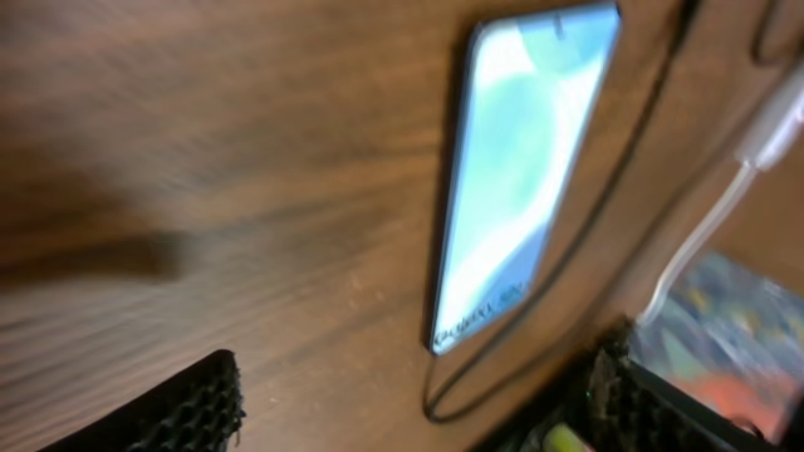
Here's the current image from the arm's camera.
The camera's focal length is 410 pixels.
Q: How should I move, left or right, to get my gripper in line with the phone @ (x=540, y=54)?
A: Right
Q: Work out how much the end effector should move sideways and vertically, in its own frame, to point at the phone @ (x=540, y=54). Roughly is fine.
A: Right by 5 cm, up by 6 cm
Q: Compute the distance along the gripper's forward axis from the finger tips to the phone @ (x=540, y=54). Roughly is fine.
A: ~7 cm
